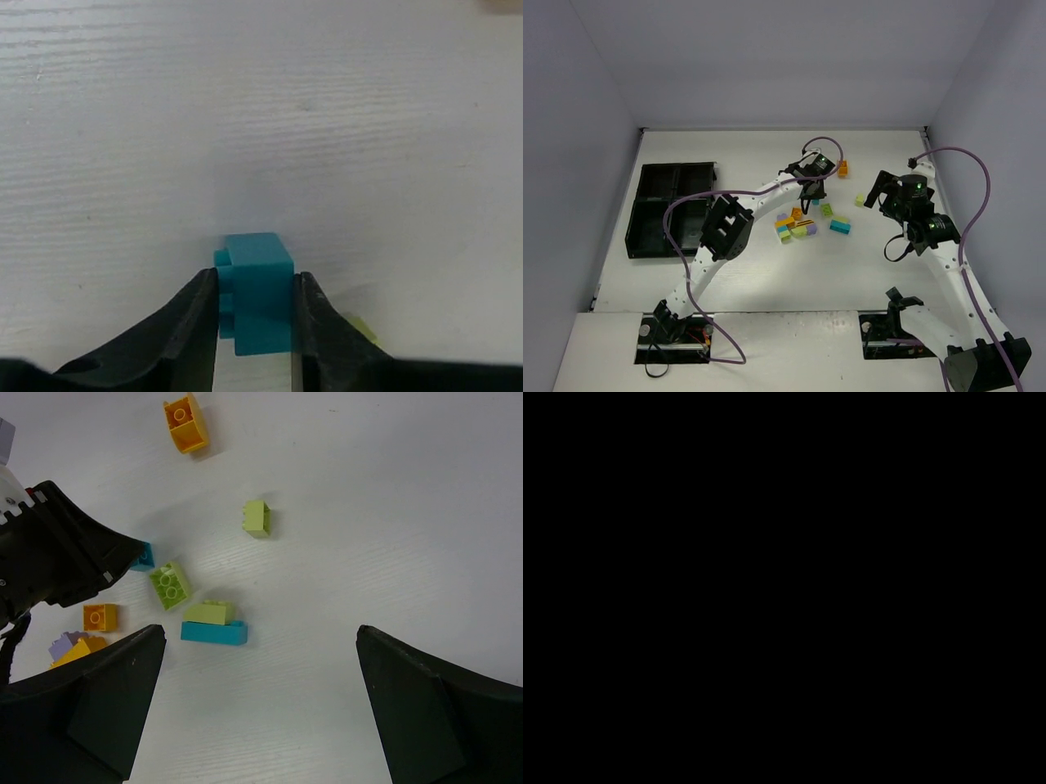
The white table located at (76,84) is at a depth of 14.4 centimeters.
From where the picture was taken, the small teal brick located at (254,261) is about 13.8 centimeters away.
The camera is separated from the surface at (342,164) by 16.4 centimeters.
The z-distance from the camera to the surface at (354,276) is 17.4 centimeters.
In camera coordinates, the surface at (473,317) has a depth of 18.8 centimeters.
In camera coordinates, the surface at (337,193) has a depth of 16.6 centimeters.
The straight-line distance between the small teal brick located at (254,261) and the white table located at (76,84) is 7.8 centimeters.
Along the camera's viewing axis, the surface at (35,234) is 14.9 centimeters out.
